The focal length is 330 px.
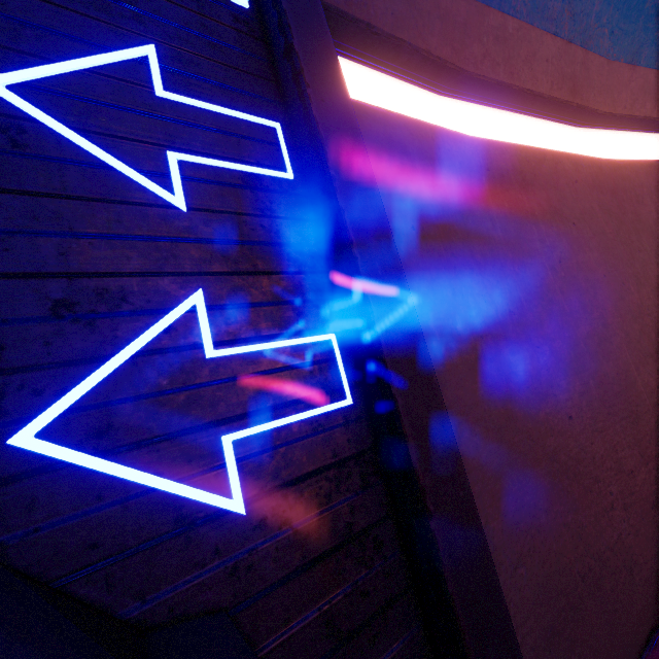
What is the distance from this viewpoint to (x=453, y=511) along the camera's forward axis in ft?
5.72

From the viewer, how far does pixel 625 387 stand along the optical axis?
182 inches

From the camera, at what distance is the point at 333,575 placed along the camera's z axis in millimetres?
1531

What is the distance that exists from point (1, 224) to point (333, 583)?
2028mm

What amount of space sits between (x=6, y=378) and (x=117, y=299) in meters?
0.45

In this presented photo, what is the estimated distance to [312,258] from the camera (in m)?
2.01

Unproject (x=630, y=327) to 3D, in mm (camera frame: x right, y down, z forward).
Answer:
(4674, -24, 5113)

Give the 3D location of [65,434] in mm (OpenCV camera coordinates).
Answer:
(-941, 372, 1174)

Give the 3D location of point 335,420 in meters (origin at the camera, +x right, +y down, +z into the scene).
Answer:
(0.03, 0.49, 1.77)

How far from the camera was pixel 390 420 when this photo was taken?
175 centimetres

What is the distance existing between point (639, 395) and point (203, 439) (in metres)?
6.00

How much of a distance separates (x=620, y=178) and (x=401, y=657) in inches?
329

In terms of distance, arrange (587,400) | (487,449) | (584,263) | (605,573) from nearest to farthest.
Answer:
1. (487,449)
2. (605,573)
3. (587,400)
4. (584,263)

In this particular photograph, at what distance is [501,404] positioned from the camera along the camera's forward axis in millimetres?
3408

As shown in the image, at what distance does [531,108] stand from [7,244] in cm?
735

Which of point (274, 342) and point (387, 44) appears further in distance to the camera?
point (387, 44)

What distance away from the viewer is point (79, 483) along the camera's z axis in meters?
1.16

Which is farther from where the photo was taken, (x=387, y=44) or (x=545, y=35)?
(x=545, y=35)

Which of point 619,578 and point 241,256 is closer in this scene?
point 241,256

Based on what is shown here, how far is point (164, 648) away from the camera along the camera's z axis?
3.40 feet

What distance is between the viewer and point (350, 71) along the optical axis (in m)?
4.06

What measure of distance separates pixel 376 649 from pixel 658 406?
5.70 m

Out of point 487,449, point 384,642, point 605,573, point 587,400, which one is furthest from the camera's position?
point 587,400
